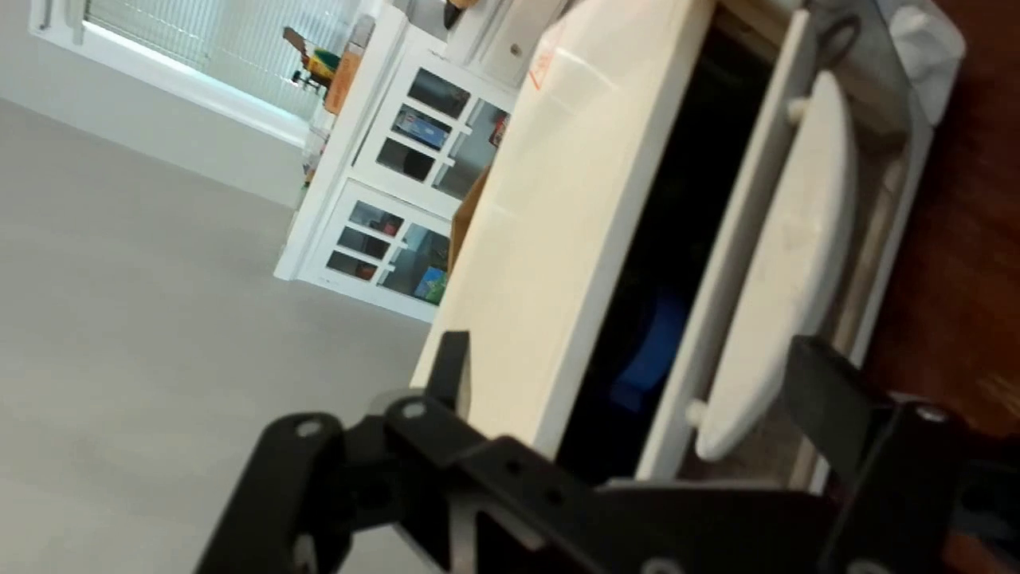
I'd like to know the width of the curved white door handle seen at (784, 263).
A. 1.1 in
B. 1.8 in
A
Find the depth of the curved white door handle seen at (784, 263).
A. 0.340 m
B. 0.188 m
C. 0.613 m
B
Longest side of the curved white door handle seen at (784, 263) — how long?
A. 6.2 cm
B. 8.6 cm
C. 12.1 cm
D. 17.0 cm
C
